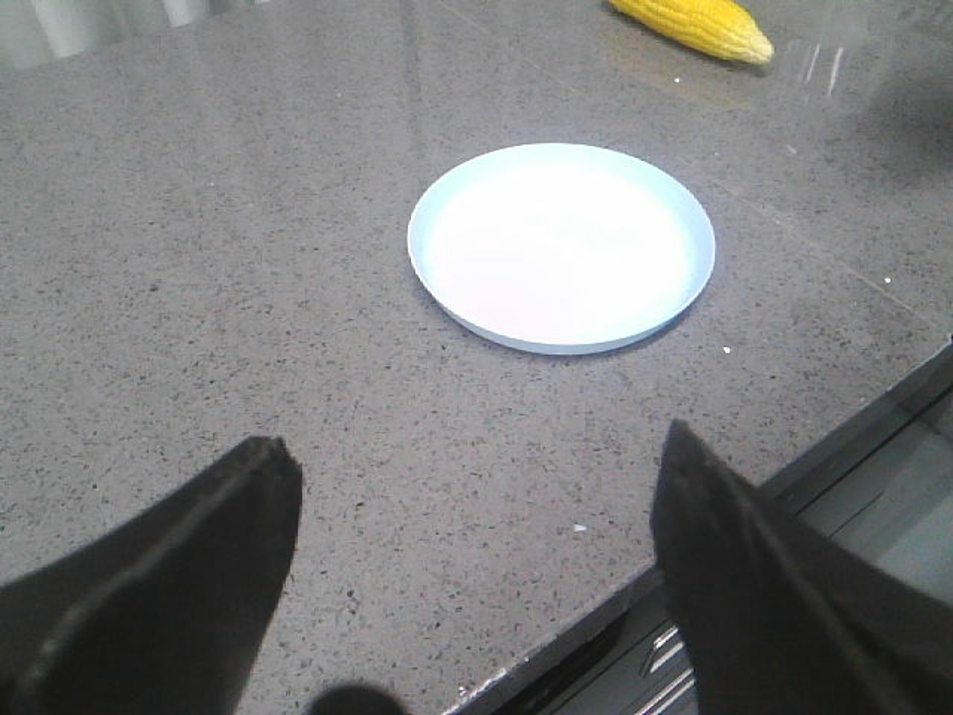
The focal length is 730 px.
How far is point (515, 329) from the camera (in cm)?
39.9
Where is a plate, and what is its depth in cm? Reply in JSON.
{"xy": [560, 249], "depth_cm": 44.6}
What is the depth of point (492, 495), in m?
0.338
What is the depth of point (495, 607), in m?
0.304
